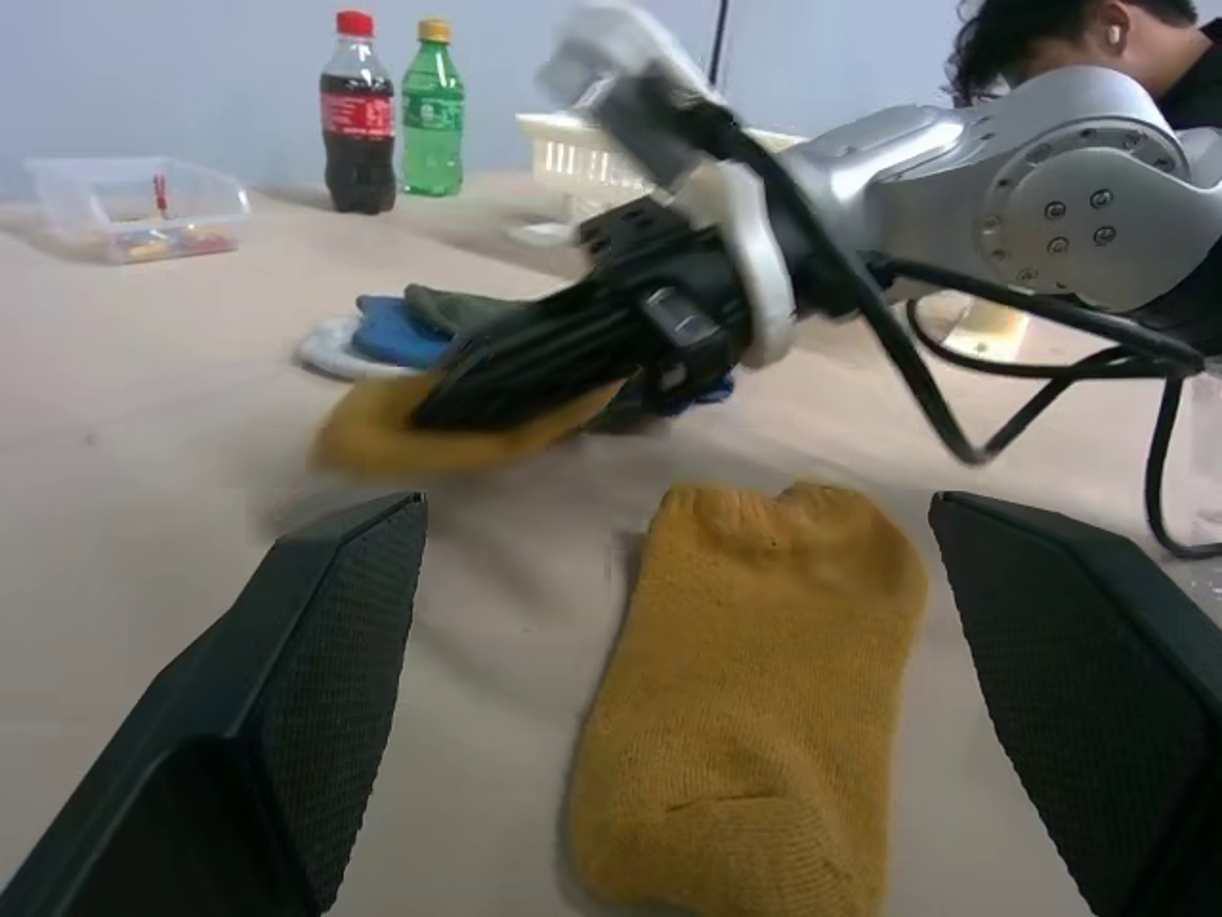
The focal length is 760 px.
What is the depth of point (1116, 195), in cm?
21.6
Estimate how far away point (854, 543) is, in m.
0.260
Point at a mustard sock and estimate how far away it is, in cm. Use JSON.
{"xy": [732, 793], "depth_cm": 16.3}
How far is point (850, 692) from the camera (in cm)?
20.3
